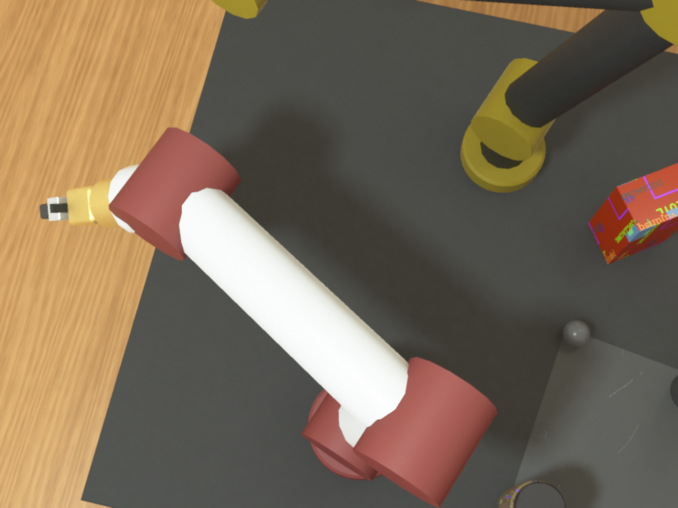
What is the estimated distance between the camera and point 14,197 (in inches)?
89.52

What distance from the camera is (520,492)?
1217 millimetres

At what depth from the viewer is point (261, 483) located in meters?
1.348

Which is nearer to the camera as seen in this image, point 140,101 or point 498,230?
point 498,230

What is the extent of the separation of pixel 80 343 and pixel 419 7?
1104 mm

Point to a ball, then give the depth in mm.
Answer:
(576, 333), 1371 mm

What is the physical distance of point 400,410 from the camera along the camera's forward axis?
1.005 meters

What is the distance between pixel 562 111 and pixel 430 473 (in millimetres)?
494

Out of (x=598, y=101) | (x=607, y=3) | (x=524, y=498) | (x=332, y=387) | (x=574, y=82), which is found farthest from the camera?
(x=598, y=101)

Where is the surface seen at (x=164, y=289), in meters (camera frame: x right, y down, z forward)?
(-0.252, 0.052, 1.426)

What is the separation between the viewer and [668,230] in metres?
1.365

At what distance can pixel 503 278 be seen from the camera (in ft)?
4.696

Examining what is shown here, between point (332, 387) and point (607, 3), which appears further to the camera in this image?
point (332, 387)

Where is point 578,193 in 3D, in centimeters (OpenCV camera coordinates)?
(35.7, -9.0, 146.8)

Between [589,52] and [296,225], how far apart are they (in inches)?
21.26

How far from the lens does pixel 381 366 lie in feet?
3.380

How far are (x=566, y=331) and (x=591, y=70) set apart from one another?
1.414 feet

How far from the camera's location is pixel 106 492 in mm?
1345
